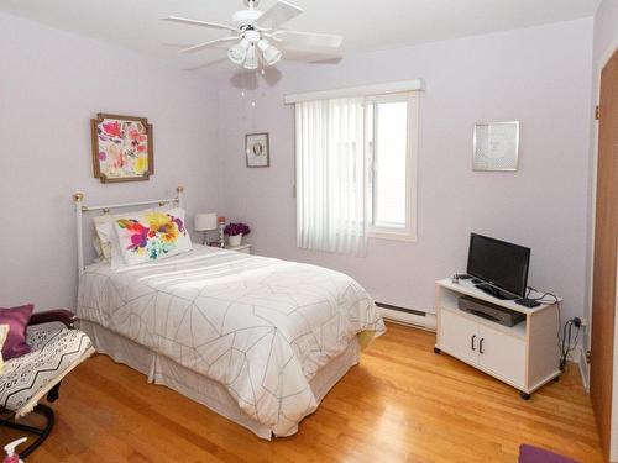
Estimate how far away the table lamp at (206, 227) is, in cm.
431.2
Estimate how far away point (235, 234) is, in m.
4.535
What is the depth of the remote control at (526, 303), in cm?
270.6
